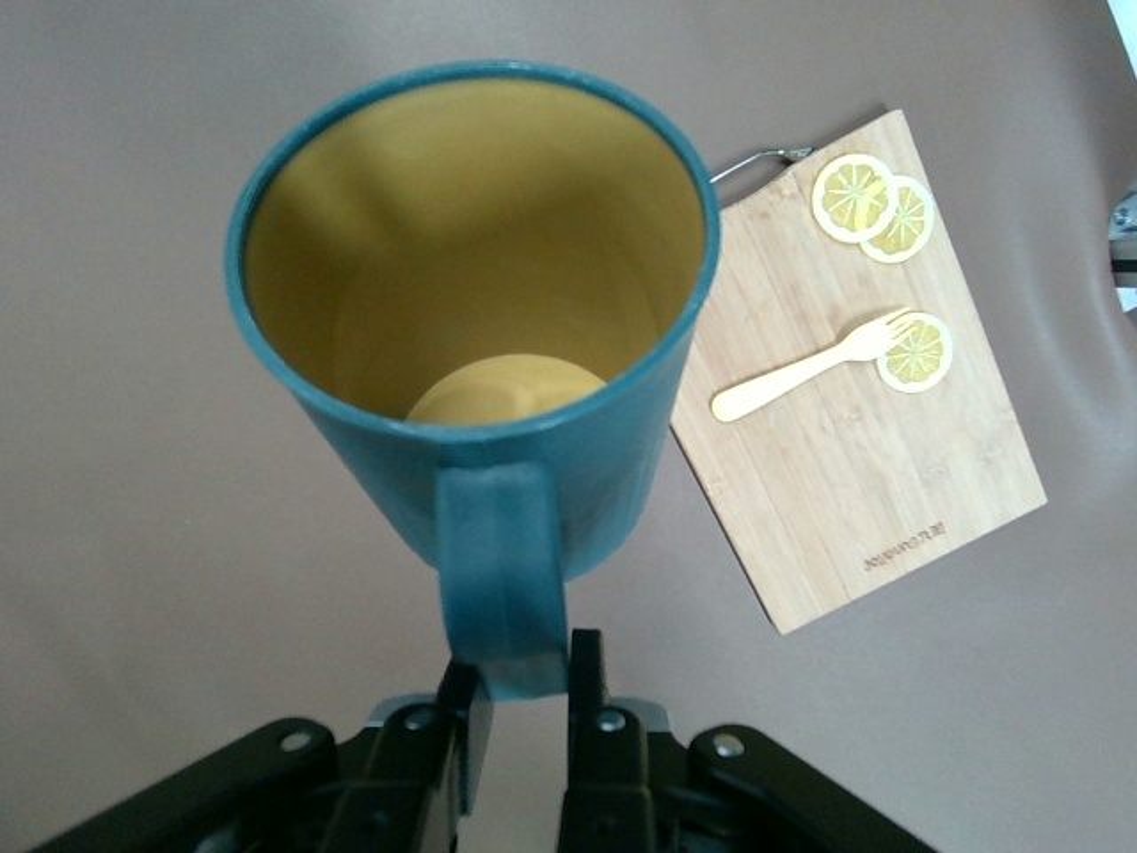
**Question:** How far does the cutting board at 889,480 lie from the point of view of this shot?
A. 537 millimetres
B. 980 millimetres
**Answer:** A.

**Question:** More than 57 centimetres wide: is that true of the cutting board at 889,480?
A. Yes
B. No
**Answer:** B.

